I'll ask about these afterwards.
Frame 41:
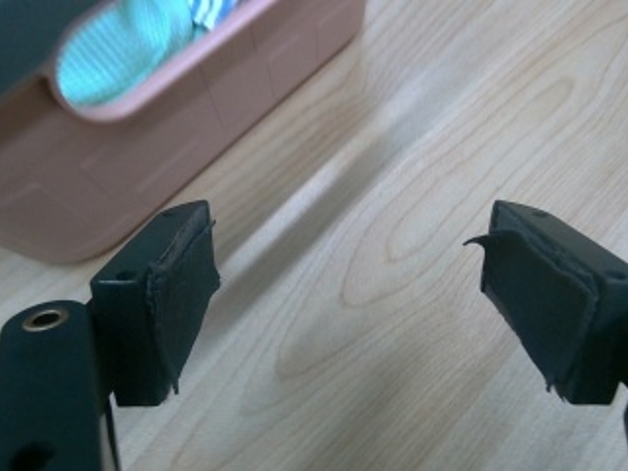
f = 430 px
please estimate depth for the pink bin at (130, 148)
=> About 12.4 cm
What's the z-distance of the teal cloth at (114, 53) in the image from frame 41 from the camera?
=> About 14.7 cm
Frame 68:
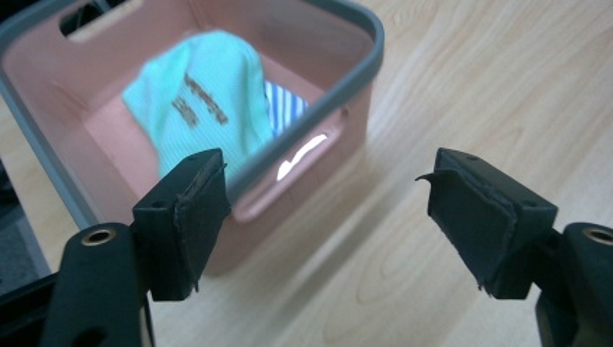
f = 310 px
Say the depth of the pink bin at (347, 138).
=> About 21.6 cm
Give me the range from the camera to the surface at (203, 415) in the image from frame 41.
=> About 12.9 cm
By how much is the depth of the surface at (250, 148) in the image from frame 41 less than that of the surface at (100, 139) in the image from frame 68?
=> 12.6 cm
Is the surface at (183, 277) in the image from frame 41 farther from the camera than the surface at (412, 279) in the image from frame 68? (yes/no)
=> No
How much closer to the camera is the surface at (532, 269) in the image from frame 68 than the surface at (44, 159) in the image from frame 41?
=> 3.5 cm
